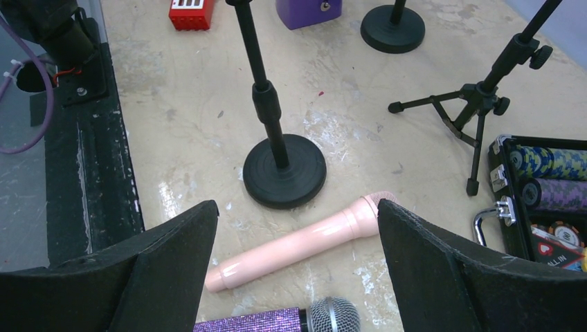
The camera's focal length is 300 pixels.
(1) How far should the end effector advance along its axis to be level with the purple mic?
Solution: 0.5 inches
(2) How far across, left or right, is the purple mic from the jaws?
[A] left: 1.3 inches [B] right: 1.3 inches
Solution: B
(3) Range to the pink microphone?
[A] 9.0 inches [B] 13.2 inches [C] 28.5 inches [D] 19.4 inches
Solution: B
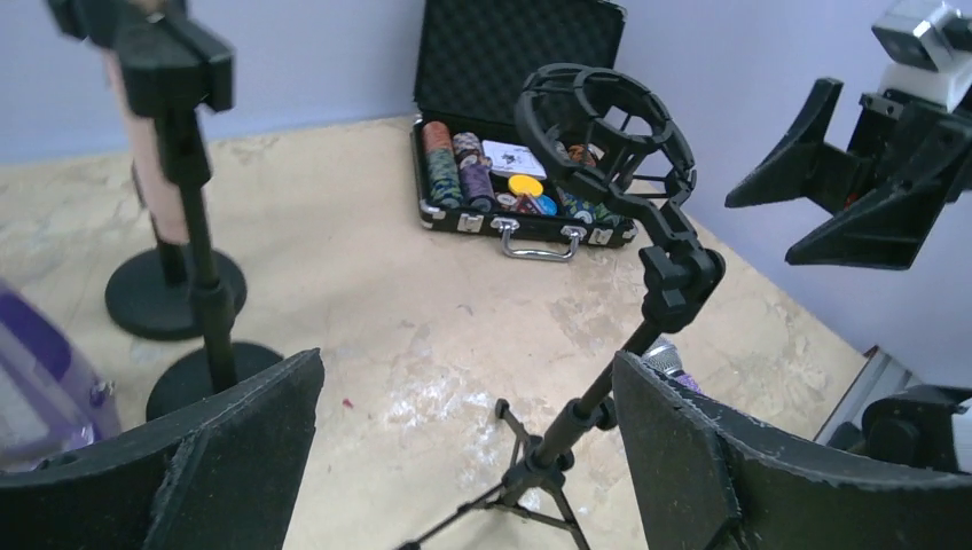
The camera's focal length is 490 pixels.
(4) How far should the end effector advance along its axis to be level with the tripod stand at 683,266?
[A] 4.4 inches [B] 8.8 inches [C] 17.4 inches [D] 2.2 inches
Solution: D
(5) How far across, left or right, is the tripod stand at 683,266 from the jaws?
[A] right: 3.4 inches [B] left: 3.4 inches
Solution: A
